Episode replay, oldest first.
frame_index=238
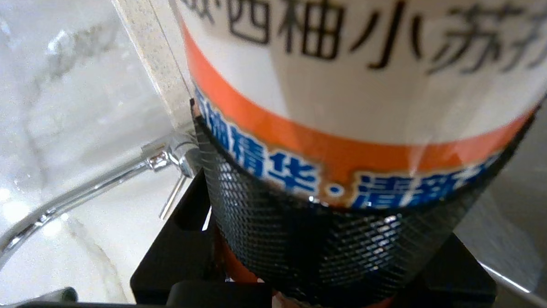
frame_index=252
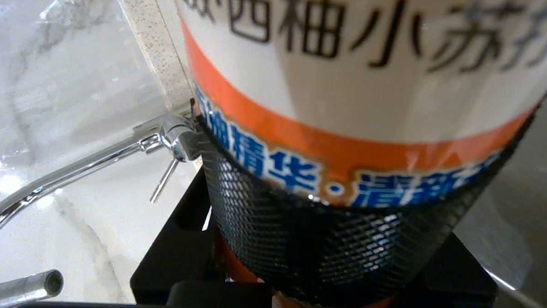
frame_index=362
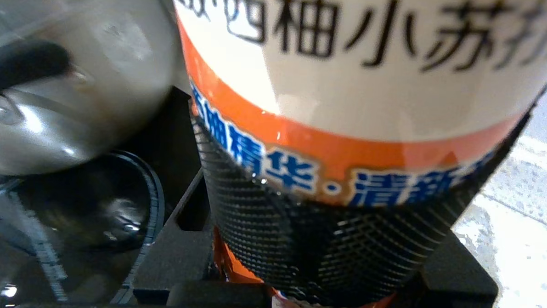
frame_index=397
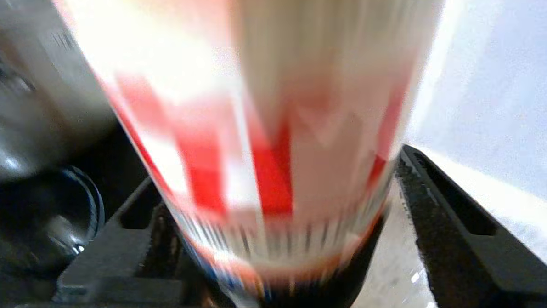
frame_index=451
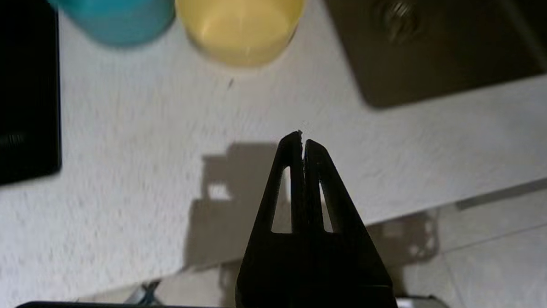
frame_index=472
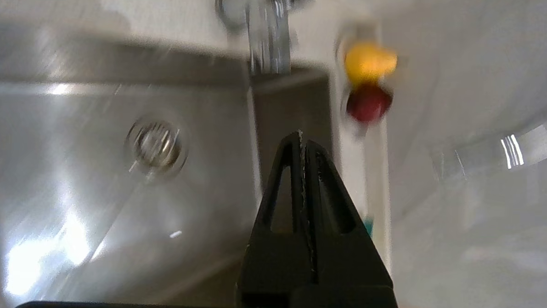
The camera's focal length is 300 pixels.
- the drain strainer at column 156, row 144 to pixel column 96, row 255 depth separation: 7 cm.
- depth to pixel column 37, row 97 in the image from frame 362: 19 cm.
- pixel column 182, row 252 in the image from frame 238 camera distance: 8 cm.
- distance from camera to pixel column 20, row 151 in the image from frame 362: 21 cm.
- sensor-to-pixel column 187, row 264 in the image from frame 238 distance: 8 cm.
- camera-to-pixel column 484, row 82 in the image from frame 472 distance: 54 cm.
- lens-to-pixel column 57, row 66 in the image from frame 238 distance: 39 cm.
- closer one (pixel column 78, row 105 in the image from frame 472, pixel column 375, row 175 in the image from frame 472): Pixel column 78, row 105 in the image from frame 472.
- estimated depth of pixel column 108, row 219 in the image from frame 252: 52 cm.
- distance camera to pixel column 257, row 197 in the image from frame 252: 6 cm.
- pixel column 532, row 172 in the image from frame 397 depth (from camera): 18 cm.
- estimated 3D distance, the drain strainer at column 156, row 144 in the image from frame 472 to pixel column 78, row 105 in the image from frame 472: 14 cm.
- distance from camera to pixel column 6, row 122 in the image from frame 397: 20 cm.
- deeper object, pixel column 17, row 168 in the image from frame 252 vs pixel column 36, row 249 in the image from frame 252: Pixel column 36, row 249 in the image from frame 252.
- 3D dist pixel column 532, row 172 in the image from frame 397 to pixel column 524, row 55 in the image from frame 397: 7 cm.
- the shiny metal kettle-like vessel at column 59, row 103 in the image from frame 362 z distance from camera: 20 cm.
